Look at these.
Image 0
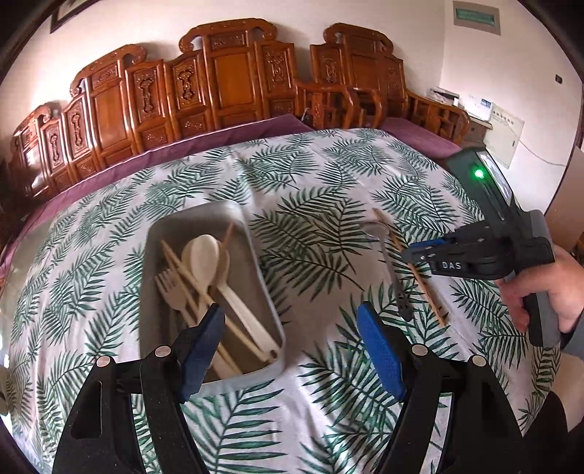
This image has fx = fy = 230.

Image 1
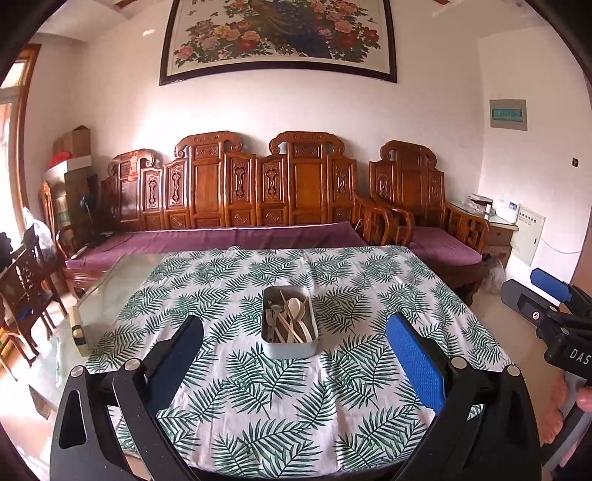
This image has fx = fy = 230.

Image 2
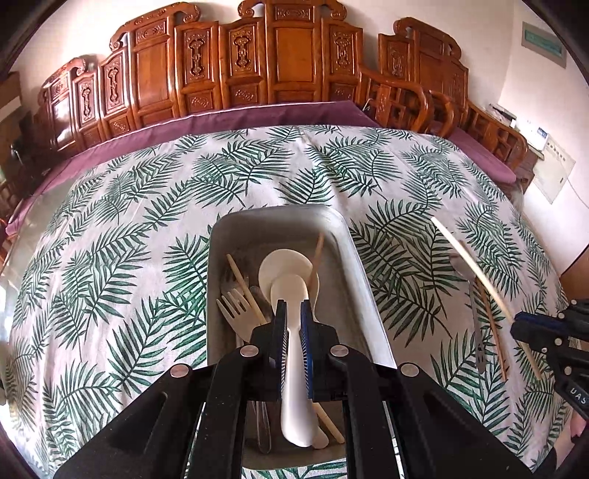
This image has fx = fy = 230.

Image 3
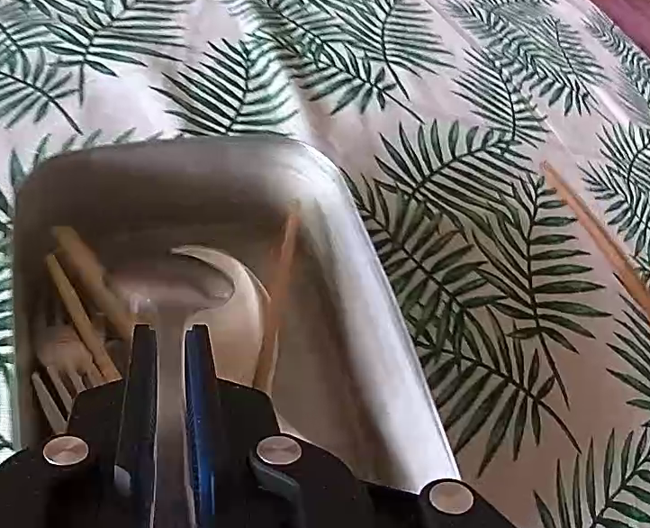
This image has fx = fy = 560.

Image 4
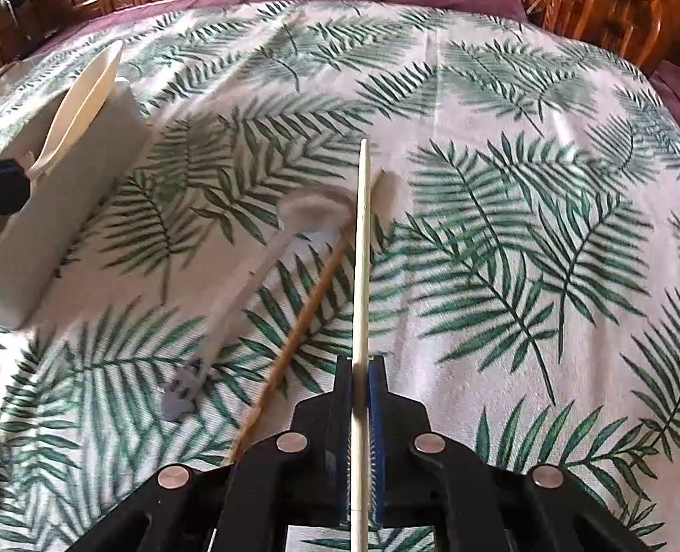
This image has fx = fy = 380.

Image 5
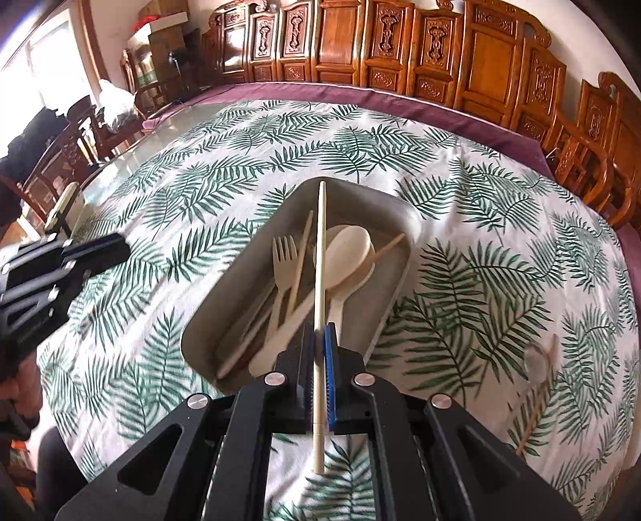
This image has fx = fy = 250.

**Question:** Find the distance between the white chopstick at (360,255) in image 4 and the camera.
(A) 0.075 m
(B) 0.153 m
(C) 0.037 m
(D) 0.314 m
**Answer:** (B) 0.153 m

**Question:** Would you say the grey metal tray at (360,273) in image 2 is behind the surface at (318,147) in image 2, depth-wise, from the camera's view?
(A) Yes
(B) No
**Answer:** (B) No

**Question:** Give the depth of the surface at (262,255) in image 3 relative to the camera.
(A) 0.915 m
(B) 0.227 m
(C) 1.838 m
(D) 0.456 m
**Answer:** (B) 0.227 m

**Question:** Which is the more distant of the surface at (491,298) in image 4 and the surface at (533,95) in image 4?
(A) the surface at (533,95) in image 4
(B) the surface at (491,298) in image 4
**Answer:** (A) the surface at (533,95) in image 4

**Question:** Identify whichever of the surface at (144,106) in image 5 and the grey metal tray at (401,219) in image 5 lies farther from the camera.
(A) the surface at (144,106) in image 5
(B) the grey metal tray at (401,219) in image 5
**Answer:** (A) the surface at (144,106) in image 5

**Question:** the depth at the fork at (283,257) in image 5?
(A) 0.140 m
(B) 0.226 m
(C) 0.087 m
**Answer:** (B) 0.226 m

